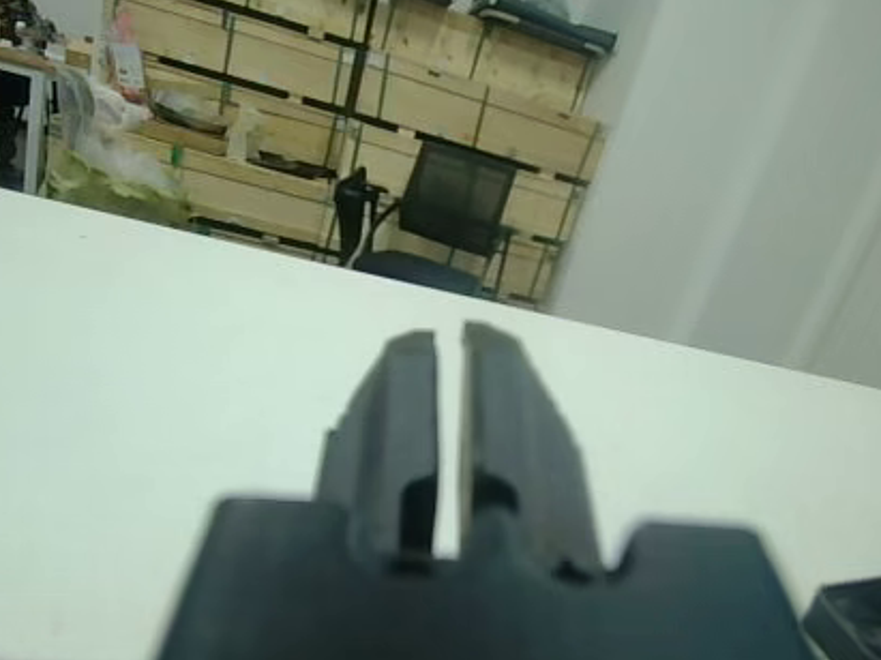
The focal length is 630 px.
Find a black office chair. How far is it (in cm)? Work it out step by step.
Location: (446, 215)
Opposite edges: (335, 202), (503, 226)
Size in the image = sqrt((503 - 335)^2 + (226 - 202)^2) = 170 px
True size ≈ 61.9 cm
Depth = focal length * true size / size in the image = 630 * 61.9 / 170 = 229.4 cm
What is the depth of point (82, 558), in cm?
20.5
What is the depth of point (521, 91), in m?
2.59
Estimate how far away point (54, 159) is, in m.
2.12
